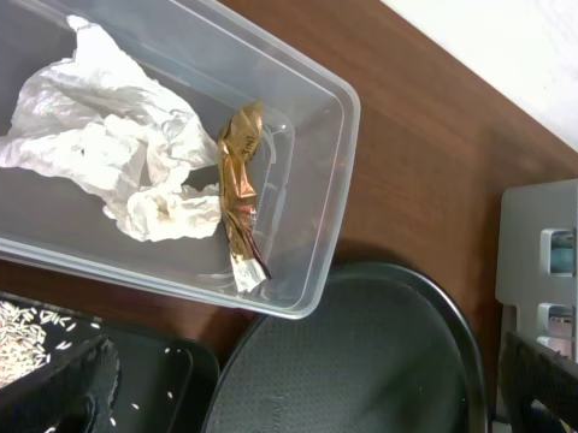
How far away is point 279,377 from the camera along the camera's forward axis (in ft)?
1.180

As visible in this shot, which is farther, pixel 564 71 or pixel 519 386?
pixel 564 71

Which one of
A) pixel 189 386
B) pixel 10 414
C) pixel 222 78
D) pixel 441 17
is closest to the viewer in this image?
pixel 10 414

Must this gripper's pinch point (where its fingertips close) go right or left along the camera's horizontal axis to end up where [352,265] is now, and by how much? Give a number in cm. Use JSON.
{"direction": "right", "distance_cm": 6.0}

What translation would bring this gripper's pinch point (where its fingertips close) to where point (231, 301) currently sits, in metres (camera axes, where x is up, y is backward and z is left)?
(-0.022, -0.164, 0.042)

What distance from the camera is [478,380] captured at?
465 mm

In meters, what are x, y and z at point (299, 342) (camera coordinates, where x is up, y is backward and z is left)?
(-0.120, -0.373, -0.010)

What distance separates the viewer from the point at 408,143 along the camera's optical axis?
48.1cm

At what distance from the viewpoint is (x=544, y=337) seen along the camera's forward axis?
457 mm

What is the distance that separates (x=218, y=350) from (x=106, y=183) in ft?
0.546

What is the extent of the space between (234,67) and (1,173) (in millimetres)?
185

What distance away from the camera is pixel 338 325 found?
0.395m

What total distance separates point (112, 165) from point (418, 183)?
0.349 meters

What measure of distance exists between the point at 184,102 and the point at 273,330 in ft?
0.710

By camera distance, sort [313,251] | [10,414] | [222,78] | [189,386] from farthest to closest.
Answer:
[222,78], [189,386], [313,251], [10,414]

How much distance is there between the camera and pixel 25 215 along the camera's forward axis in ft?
0.928

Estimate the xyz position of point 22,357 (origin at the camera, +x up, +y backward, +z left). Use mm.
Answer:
(-96, -273, 180)

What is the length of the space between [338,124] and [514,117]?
1.446 feet

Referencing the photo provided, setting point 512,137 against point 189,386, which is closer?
point 189,386

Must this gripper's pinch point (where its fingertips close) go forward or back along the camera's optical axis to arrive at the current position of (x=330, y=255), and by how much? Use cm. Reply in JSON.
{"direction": "forward", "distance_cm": 18.5}

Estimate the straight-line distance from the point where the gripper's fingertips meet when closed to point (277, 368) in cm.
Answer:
28.5

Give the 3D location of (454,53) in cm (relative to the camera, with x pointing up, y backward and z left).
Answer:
(23.3, -54.3, -23.7)

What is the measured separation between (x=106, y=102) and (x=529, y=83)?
22.50 inches

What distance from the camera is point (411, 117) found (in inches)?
19.29

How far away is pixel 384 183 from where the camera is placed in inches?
17.89

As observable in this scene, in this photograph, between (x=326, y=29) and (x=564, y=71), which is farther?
(x=564, y=71)

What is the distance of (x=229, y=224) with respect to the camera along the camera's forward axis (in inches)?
12.92
